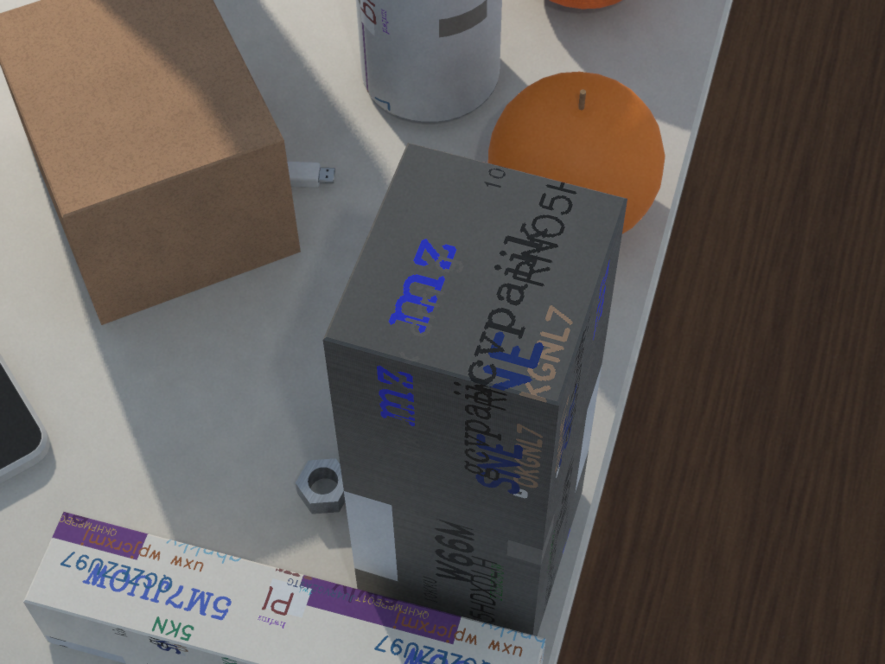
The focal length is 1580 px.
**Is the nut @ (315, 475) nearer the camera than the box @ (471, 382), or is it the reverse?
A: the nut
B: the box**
B

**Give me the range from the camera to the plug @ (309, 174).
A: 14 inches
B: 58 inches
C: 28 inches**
C

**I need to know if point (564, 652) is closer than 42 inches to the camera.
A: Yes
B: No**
B

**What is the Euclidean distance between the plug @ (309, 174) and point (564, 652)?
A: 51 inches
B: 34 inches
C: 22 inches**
B

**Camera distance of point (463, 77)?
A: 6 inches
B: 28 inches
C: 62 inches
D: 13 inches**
B

